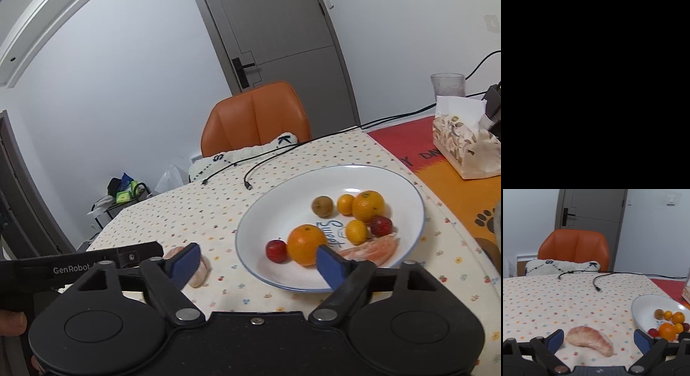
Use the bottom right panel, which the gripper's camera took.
The physical length of the pink pomelo segment at pixel (x=591, y=340) comes to roughly 8.9 cm.
The real-world distance between the orange chair at pixel (x=574, y=250) and the kiwi at pixel (x=658, y=313) is approximately 72.4 cm.
